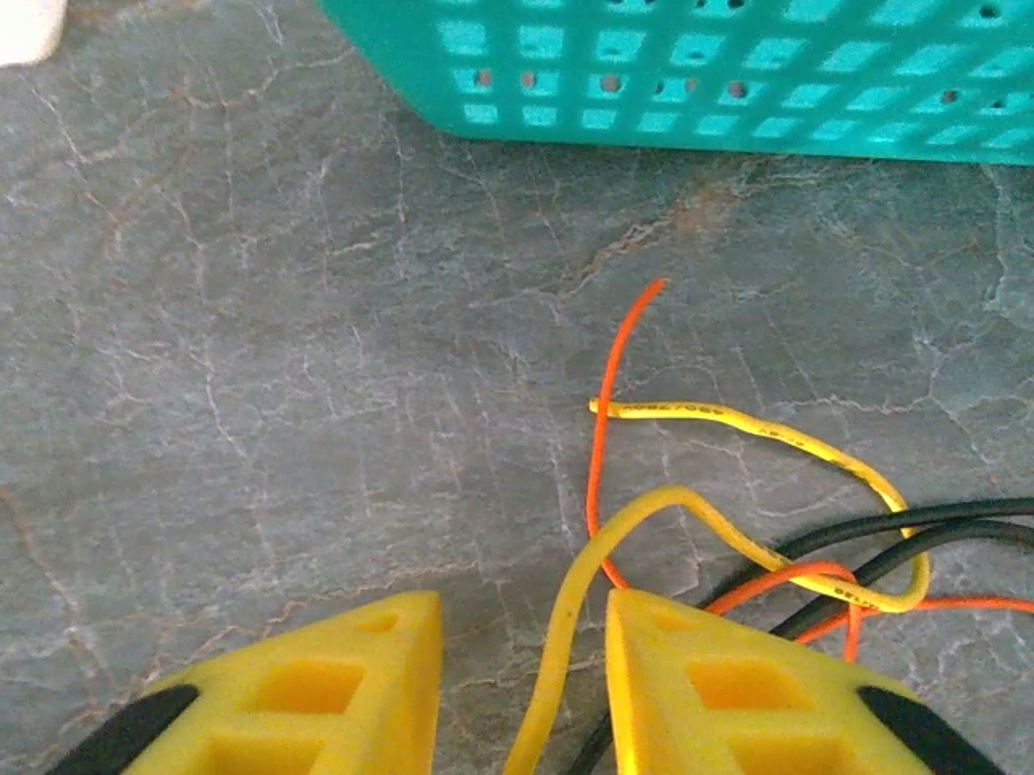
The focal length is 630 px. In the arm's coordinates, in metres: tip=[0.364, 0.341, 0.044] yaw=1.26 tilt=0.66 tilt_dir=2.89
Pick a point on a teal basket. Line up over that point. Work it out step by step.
Teal basket: at (895, 79)
Going straight down, the gripper lands at: (531, 597)
Gap right in the image ≈ 0.055 m
Gap up in the image ≈ 0.077 m
Image right, in the arm's axes = (cos(yaw), sin(yaw)) = (cos(1.26), sin(1.26)) = (0.306, 0.952)
Image up, in the arm's axes = (-sin(yaw), cos(yaw)) = (-0.952, 0.306)
Move = gap right · image right + gap up · image up = 0.055 · (0.306, 0.952) + 0.077 · (-0.952, 0.306) = (-0.056, 0.076) m
New position = tip + move = (0.364, 0.341) + (-0.056, 0.076) = (0.308, 0.417) m
Length of the move = √((-0.056)² + 0.076²) = 0.094 m
Lined up before moving (within 0.02 m)? 0.094 ≥ 0.02, so no
